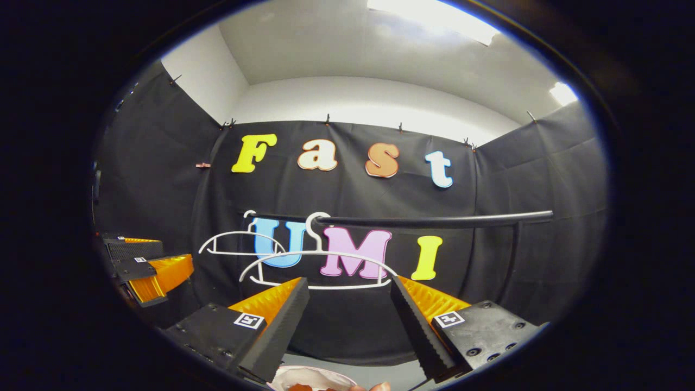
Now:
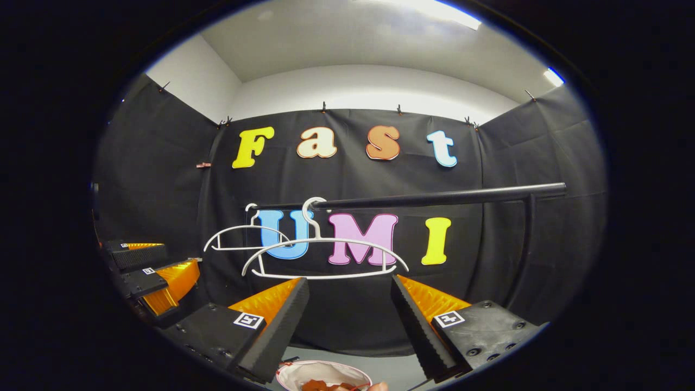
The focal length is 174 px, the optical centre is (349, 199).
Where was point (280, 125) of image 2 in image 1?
[283, 133]
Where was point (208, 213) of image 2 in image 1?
[203, 214]
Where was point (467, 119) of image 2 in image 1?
[465, 140]
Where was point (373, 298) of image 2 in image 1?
[361, 310]
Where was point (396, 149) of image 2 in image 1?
[395, 167]
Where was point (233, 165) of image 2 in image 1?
[233, 169]
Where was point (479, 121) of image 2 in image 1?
[477, 143]
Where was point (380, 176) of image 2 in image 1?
[377, 192]
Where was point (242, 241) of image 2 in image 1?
[236, 247]
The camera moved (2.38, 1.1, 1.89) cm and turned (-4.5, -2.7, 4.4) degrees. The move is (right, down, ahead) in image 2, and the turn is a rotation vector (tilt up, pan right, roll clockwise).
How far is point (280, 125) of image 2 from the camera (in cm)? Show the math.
Match in image 1: (283, 133)
Lens distortion: too large to triangulate
Estimated depth: about 97.6 cm
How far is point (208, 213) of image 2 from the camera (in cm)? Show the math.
Match in image 1: (203, 214)
Lens distortion: too large to triangulate
Estimated depth: about 84.5 cm
